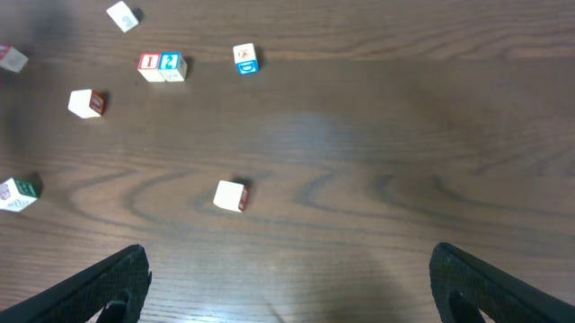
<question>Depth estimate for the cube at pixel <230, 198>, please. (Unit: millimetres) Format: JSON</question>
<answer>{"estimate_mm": 352}</answer>
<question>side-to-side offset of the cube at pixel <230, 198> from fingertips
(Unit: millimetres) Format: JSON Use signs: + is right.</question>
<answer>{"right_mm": -67}</answer>
